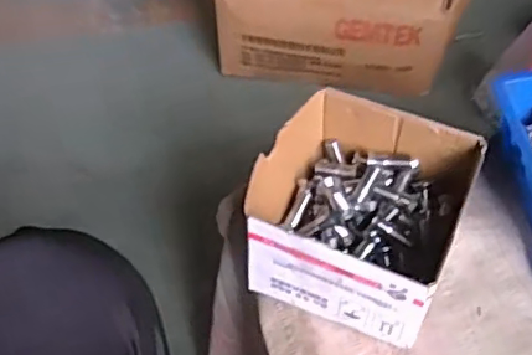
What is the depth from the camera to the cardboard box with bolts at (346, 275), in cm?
51.0
